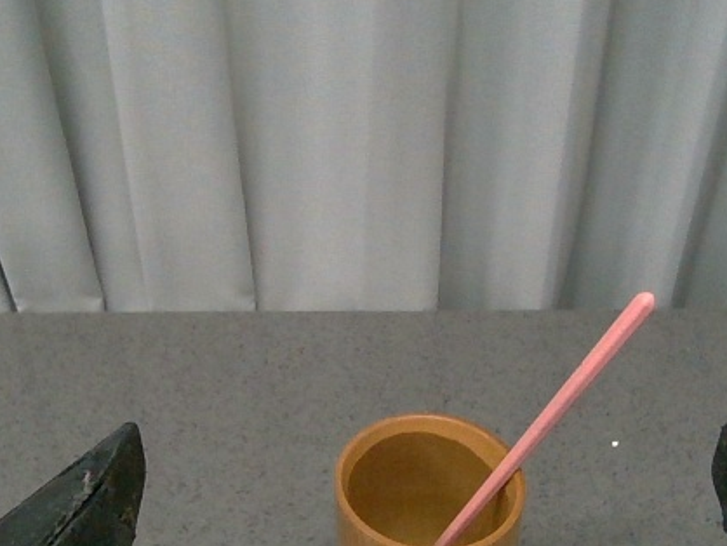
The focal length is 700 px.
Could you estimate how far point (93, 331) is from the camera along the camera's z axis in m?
0.612

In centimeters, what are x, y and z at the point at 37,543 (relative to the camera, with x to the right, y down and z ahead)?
(-3.5, 2.9, 7.3)

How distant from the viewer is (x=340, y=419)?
1.691 ft

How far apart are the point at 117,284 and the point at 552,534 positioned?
436 mm

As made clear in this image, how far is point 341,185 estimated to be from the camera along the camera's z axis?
0.590m

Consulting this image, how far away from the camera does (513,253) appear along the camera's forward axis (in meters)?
0.647

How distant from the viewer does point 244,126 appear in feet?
1.922

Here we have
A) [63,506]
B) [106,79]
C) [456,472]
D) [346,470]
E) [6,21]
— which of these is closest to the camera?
[63,506]

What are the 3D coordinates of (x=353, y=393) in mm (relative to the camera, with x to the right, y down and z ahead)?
(-8, 95, 541)

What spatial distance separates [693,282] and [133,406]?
0.550 m

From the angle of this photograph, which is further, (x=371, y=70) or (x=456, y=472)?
(x=371, y=70)

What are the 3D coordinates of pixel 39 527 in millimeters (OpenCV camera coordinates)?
(-36, 28, 75)

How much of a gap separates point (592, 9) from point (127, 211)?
1.366ft

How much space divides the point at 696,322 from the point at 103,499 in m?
0.645

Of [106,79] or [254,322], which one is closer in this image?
[106,79]

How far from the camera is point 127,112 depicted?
536 millimetres

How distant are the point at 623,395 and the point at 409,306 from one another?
0.204 m

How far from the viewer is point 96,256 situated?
24.87 inches

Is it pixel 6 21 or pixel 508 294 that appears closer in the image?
pixel 6 21

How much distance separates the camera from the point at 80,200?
1.990ft

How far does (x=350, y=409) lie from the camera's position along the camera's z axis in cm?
52.5

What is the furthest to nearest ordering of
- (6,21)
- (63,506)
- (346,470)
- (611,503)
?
1. (6,21)
2. (611,503)
3. (346,470)
4. (63,506)

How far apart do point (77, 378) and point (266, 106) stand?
0.888 ft
